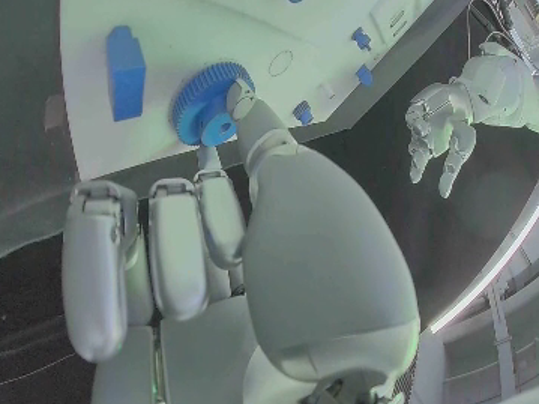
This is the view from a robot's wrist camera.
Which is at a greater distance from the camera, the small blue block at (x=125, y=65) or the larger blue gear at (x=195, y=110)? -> larger blue gear
